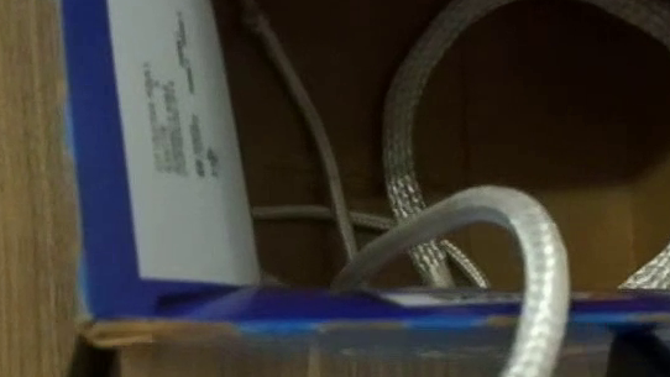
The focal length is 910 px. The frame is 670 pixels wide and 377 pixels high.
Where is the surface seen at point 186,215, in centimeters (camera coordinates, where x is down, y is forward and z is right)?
(0.5, 15.2, -2.5)

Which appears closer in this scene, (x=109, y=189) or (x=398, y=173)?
(x=109, y=189)

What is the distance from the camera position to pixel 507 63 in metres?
0.422

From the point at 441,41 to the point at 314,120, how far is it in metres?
0.067

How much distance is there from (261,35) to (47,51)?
0.090 m

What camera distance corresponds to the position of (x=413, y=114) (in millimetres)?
400

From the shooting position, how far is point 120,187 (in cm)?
13.3

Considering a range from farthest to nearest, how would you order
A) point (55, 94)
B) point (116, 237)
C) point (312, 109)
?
1. point (312, 109)
2. point (55, 94)
3. point (116, 237)

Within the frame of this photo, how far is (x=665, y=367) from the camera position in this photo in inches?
5.93

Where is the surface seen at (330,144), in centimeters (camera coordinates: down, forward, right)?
(-1.9, 39.2, -0.3)

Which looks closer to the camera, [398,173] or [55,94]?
[55,94]

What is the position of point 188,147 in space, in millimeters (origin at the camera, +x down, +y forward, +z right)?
(-7, 161, -26)

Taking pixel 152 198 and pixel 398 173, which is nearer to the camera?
pixel 152 198

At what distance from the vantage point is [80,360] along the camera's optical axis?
0.134 meters

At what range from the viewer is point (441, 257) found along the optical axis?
38.3 centimetres

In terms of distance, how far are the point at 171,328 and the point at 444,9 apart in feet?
0.990

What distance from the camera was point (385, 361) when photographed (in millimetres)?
385

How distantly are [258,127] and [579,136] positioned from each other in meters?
0.145

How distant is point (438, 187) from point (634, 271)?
9.2cm

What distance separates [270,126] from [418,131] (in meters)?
0.066

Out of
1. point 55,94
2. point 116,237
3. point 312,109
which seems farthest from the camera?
point 312,109

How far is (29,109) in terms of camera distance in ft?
1.176

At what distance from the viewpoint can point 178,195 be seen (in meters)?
0.152
